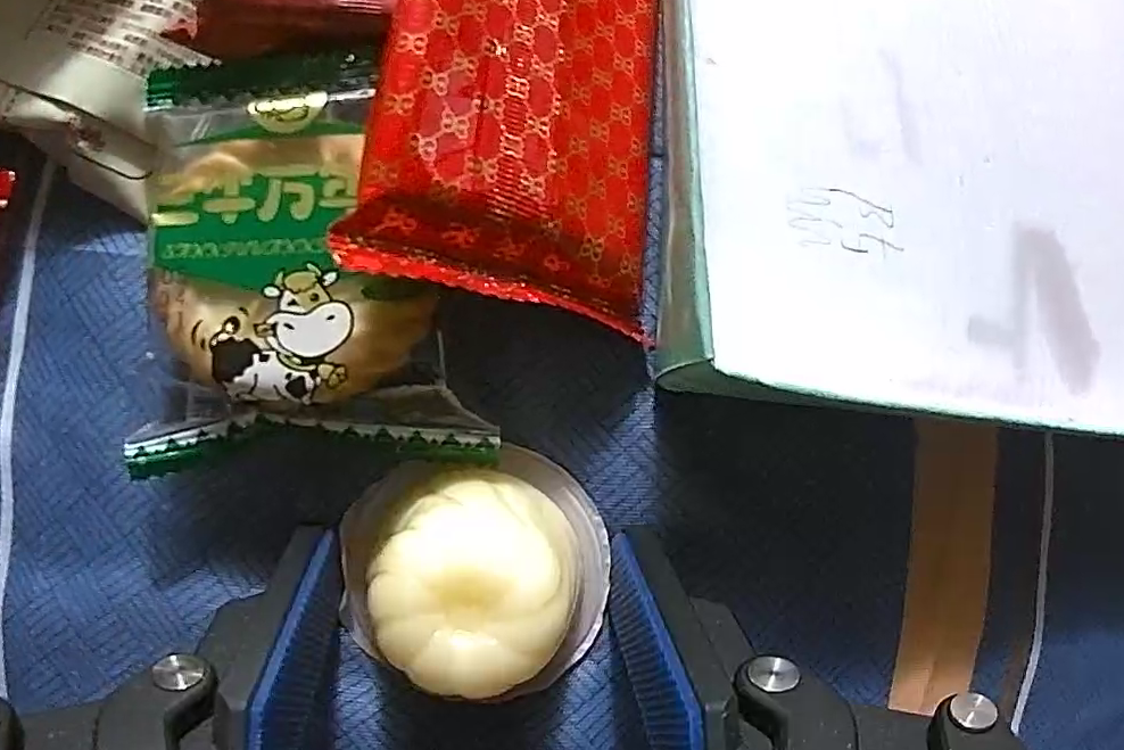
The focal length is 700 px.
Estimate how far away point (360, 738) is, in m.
0.102
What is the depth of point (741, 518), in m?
0.108
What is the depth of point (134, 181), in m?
0.111
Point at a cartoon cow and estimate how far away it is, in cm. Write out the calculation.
Position in the image: (277, 363)
Opposite edges: (219, 329), (350, 336)
Span in the image = sqrt((350 - 219)**2 + (336 - 329)**2) = 131 px
Physical span ~ 1.8 cm
Depth = focal length * physical span / span in the image = 700 * 1.8 / 131 = 9.6 cm
